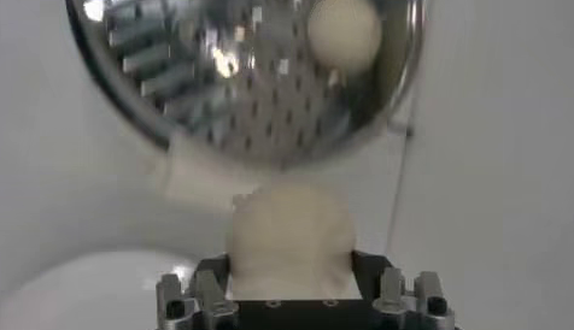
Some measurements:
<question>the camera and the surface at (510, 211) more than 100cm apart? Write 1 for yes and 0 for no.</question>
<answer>0</answer>
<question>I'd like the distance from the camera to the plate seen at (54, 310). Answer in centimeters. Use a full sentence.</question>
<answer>The z-distance from the camera to the plate seen at (54, 310) is 40.0cm.</answer>
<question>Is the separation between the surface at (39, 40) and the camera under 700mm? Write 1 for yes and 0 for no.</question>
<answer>1</answer>
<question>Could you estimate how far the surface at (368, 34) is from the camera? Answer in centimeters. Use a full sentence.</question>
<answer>The camera is separated from the surface at (368, 34) by 38.4cm.</answer>
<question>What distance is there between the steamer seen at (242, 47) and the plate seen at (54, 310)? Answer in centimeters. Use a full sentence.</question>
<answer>The Euclidean distance from the steamer seen at (242, 47) to the plate seen at (54, 310) measures 33.0cm.</answer>
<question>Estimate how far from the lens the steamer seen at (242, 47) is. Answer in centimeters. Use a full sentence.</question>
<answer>From the viewpoint of this photo, the steamer seen at (242, 47) is 37.2cm away.</answer>
